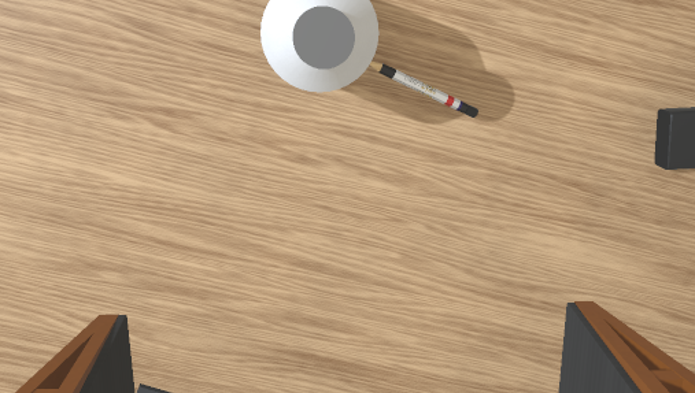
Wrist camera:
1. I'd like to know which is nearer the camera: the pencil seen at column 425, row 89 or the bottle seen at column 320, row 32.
the bottle
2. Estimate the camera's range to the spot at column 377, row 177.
roughly 0.490 meters
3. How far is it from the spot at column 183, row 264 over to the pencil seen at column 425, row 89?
roughly 0.209 meters
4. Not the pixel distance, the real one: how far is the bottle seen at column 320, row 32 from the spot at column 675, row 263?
roughly 0.348 meters
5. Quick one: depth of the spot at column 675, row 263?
roughly 0.529 meters
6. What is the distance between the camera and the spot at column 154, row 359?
roughly 0.515 meters
